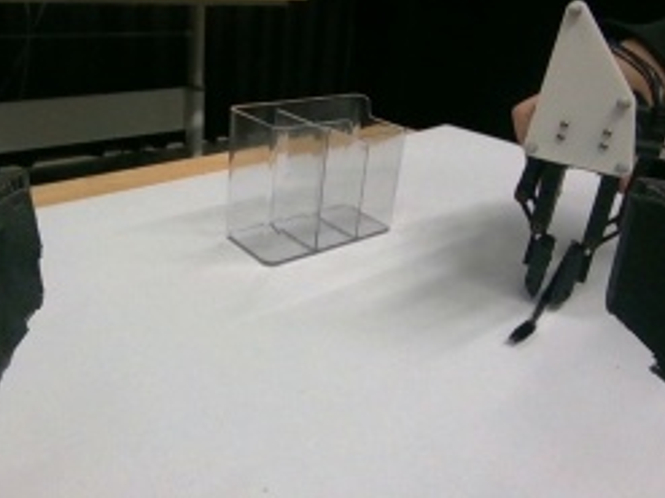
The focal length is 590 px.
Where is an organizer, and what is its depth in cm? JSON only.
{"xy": [313, 152], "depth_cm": 39.7}
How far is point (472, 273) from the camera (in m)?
0.417
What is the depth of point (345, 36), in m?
2.767
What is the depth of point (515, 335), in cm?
34.2
